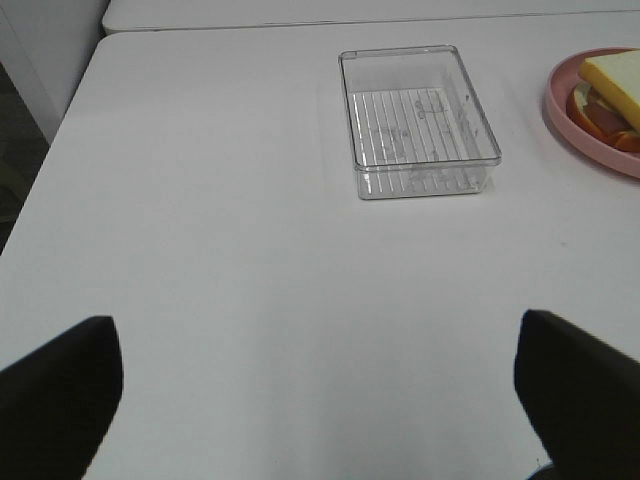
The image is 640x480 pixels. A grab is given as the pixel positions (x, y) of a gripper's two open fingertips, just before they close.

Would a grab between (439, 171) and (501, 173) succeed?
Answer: No

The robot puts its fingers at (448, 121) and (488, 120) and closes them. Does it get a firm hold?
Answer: Yes

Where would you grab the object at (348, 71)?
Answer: [[336, 133], [360, 132]]

